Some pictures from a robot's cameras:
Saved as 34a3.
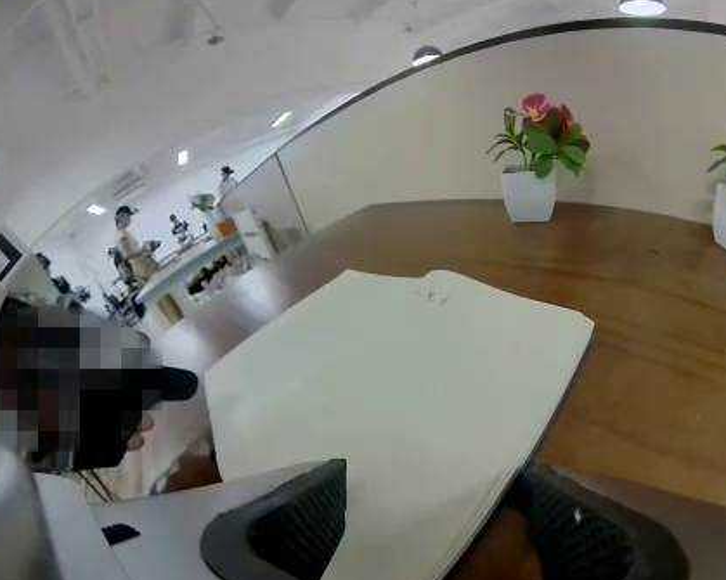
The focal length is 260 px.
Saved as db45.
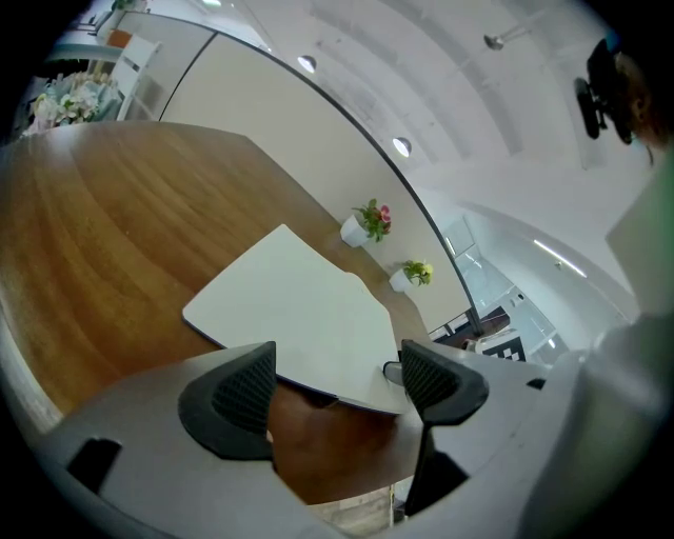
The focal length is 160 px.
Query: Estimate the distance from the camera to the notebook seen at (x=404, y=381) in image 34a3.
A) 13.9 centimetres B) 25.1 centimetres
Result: A
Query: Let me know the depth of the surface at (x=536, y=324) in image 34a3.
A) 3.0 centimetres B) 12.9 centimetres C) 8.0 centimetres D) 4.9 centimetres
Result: B
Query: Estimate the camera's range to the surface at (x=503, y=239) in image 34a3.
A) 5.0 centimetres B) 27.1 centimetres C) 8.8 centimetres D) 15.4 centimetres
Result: B
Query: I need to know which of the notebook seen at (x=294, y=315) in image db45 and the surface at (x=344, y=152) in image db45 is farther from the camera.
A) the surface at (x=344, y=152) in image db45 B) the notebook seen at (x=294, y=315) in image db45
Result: A
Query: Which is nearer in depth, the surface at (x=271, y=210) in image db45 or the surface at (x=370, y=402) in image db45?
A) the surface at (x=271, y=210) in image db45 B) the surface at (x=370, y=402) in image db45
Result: B
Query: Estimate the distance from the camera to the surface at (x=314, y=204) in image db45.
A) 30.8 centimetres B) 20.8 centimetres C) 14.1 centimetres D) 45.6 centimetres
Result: D
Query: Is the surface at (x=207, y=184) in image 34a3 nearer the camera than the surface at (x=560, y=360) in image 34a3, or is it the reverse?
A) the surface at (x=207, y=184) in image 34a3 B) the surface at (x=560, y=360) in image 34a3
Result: B
